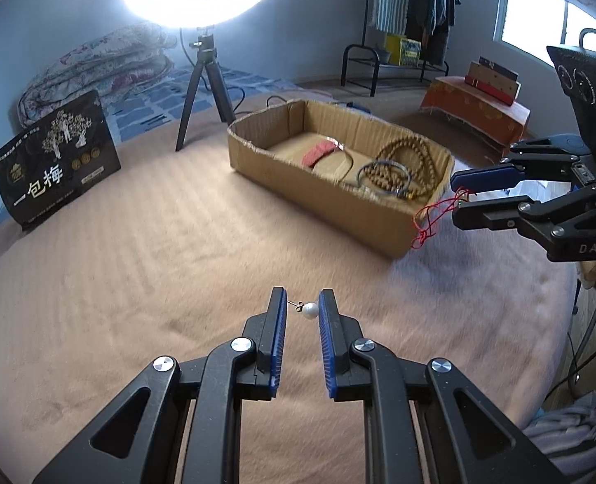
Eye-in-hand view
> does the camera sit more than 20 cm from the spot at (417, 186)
Yes.
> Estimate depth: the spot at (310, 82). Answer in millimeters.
1783 mm.
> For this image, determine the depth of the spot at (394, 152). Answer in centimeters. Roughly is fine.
32 cm.
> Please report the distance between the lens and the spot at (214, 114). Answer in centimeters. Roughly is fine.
48 cm.
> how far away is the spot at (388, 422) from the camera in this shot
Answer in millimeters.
48 mm.
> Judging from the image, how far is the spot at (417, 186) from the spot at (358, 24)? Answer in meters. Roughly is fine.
2.31 m.
